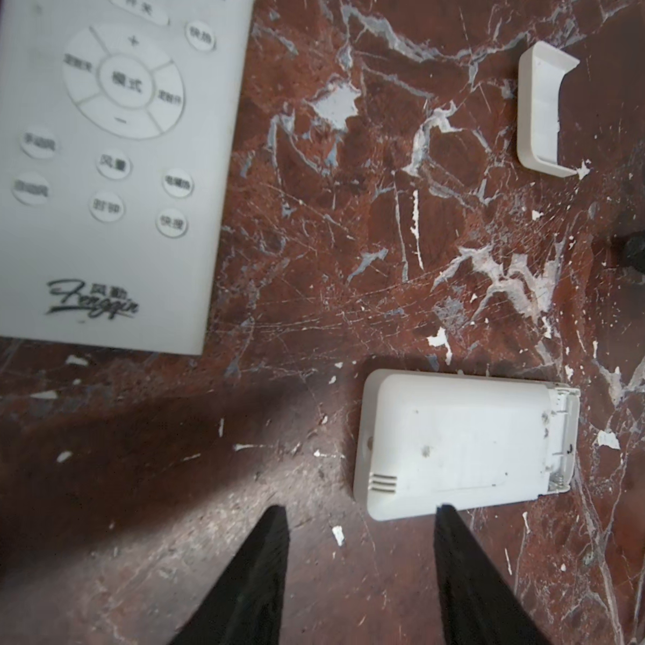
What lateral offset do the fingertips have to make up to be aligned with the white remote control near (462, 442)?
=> right: 4.4 centimetres
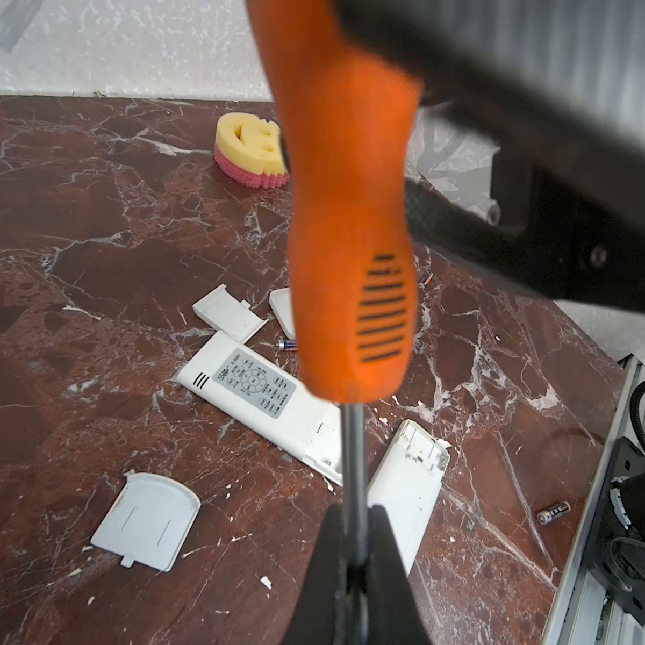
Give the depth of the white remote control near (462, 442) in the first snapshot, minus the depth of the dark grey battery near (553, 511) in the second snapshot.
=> -20.5 centimetres
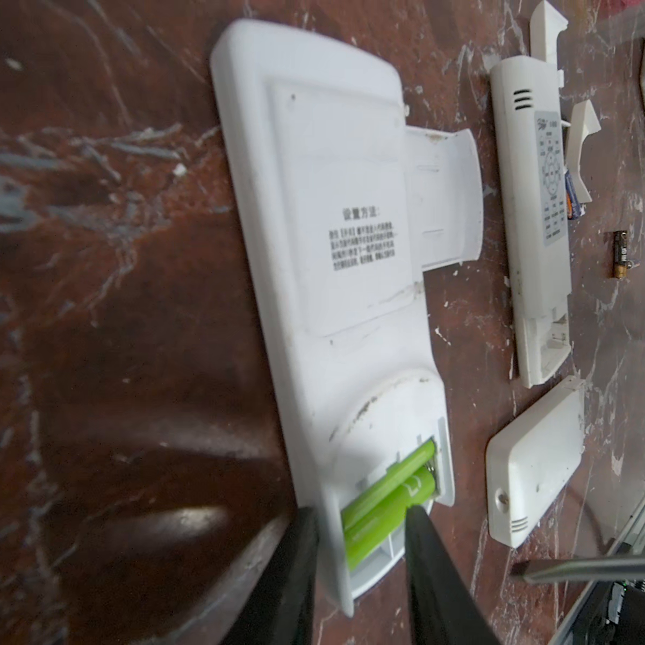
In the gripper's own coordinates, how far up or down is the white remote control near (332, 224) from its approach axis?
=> up: 6.8 centimetres
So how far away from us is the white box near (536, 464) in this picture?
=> about 19.1 centimetres
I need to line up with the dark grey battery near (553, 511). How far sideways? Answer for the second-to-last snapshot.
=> right: 19.3 centimetres
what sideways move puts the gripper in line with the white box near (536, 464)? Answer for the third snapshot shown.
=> right: 9.5 centimetres
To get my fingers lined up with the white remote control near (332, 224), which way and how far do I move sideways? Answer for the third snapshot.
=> left: 0.6 centimetres
